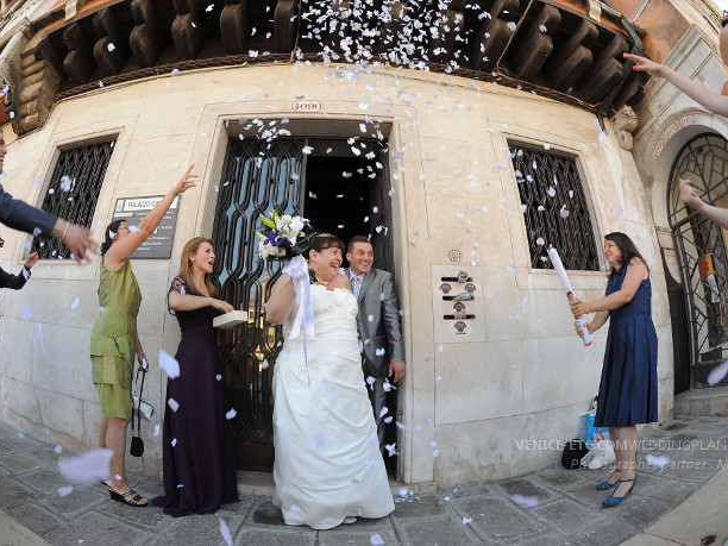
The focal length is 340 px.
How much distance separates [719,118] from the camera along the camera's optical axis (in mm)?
3545

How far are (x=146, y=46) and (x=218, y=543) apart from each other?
16.2ft

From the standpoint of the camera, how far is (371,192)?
4474mm

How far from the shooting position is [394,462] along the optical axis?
10.5 feet

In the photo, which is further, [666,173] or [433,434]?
[666,173]

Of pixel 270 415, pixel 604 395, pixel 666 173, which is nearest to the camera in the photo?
pixel 604 395

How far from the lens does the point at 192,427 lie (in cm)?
250

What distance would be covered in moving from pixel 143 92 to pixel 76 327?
275 centimetres

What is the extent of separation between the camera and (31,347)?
3.40 m

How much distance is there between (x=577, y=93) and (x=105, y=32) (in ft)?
18.9

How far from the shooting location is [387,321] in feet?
10.3

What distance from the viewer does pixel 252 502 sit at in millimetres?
2635

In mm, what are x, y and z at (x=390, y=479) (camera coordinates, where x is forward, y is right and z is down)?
(3050, 228, 1835)

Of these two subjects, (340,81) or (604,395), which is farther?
(340,81)

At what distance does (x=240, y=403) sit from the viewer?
3326mm

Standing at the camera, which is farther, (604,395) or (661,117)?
(661,117)

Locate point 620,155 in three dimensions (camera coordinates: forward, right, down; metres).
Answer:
(4.14, 2.97, -1.37)

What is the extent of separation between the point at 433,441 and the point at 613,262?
208cm

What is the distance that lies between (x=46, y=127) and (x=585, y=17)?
6448 mm

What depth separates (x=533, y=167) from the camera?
404 cm

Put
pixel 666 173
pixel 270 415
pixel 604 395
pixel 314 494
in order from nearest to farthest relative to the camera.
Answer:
1. pixel 314 494
2. pixel 604 395
3. pixel 270 415
4. pixel 666 173

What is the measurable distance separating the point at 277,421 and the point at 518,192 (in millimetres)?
3271

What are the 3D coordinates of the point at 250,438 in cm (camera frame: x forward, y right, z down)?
(329, -112, 161)
